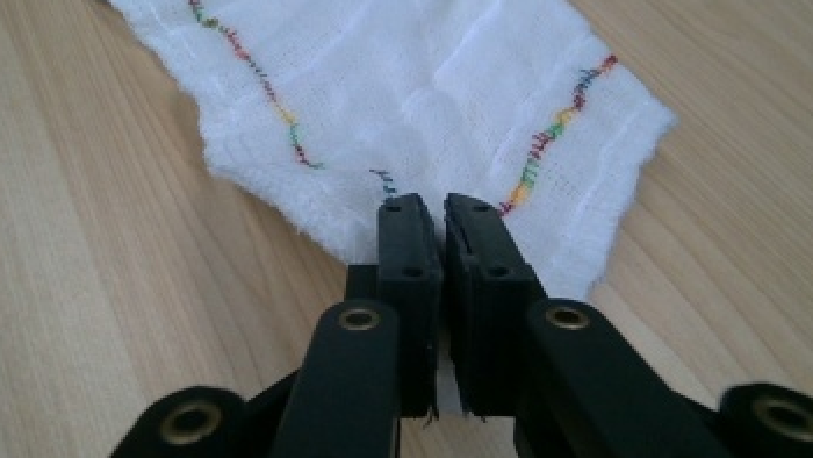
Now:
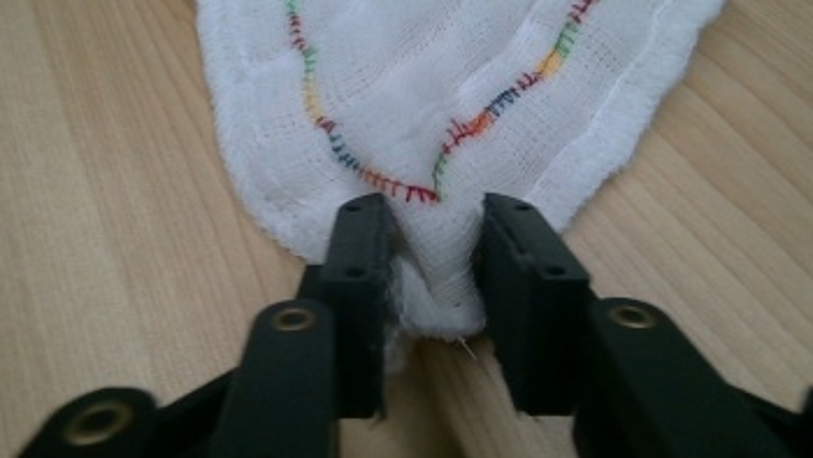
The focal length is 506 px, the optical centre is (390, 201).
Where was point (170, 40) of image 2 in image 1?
[185, 185]
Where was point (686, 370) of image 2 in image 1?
on the gripper
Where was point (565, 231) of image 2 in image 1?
hidden
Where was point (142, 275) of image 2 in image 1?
hidden
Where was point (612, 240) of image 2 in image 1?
hidden
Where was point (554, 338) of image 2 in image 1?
on the gripper
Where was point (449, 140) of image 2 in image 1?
hidden
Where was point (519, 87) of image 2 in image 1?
hidden
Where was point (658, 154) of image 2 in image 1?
[596, 289]
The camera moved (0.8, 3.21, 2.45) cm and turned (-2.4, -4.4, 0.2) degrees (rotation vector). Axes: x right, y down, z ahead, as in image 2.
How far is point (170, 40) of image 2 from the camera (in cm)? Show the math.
Same point in image 1: (185, 185)
Lens distortion: small
Corrected for the turn = (185, 185) rotated by (2.4, 4.4, -0.2) degrees = (228, 165)
Disparity in y = 165 - 40 = 125 px
Pixels from centre = 165 - 201 = -36 px
Depth = (focal length · move down - pixels from centre · move ahead) / disparity = (506 · 3.21 - (-36) · 2.45) / 125 = (1624.26 - (-88.2)) / 125 = 1712.46 / 125 = 13.7 cm
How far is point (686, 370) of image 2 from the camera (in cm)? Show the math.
Same point in image 1: it moves with the camera, so can't triangulate
Estimated depth ≈ 5.7 cm
